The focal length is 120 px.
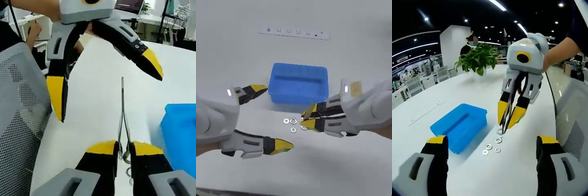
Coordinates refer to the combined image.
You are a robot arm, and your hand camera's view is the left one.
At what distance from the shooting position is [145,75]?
367 millimetres

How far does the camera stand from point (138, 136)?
0.221 metres

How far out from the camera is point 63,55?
139mm

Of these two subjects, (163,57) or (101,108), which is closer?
(101,108)

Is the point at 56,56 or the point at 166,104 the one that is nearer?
the point at 56,56

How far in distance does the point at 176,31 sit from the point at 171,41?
27.6cm

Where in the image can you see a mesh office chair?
[3, 119]

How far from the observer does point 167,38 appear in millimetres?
1881

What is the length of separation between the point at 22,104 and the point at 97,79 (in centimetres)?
21.7

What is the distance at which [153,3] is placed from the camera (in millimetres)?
2874

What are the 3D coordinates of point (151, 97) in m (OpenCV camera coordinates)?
(0.136, -0.001, 0.296)

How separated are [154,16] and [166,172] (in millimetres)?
3083

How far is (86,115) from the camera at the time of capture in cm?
26.1

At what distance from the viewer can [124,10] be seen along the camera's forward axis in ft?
2.343

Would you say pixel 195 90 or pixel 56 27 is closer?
pixel 56 27

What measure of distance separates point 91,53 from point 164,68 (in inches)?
11.52

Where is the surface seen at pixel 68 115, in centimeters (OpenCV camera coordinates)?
(-6.3, 3.8, 26.0)

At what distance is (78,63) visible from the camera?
417 mm
